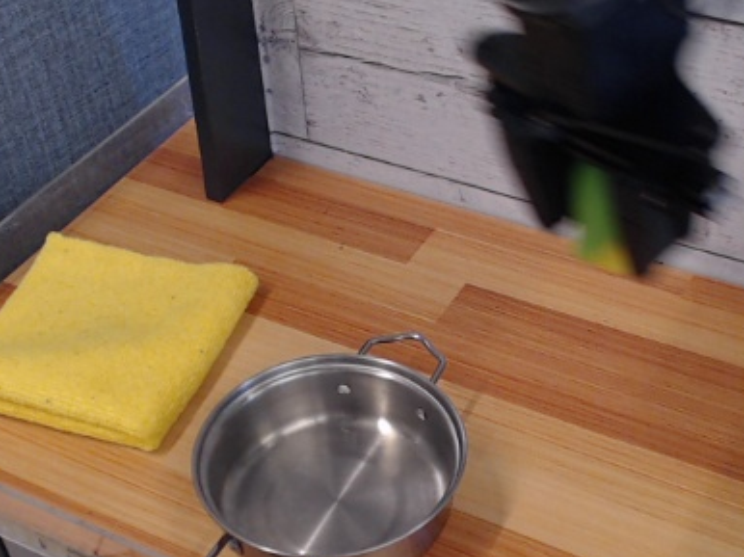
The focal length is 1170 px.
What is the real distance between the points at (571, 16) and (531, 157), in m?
0.079
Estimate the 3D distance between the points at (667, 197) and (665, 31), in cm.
5.1
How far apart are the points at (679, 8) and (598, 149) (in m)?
0.050
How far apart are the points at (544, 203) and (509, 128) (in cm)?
3.5
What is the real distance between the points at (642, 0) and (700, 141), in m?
0.046
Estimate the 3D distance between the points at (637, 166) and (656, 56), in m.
0.035
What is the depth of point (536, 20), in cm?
33.5
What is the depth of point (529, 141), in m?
0.402
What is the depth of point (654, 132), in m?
0.356
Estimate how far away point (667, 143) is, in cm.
35.2
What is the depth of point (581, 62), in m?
0.348
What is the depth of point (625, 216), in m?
0.386
